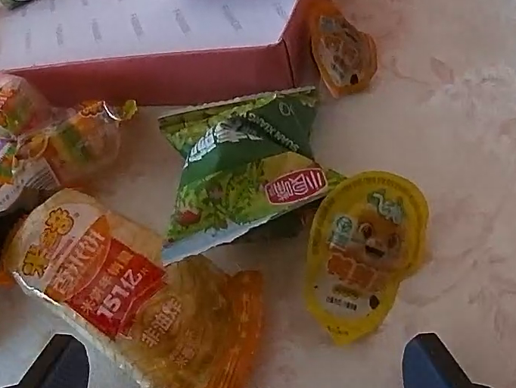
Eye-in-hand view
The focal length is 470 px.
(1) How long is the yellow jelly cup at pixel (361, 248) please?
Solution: 4.8 cm
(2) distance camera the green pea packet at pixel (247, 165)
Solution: 13.2 cm
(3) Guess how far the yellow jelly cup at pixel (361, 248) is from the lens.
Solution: 12.8 cm
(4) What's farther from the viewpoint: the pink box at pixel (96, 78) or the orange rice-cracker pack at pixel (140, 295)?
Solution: the pink box
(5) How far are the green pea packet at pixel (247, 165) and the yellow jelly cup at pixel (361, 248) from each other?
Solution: 4.0 cm
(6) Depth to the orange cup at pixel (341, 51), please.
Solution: 16.6 cm
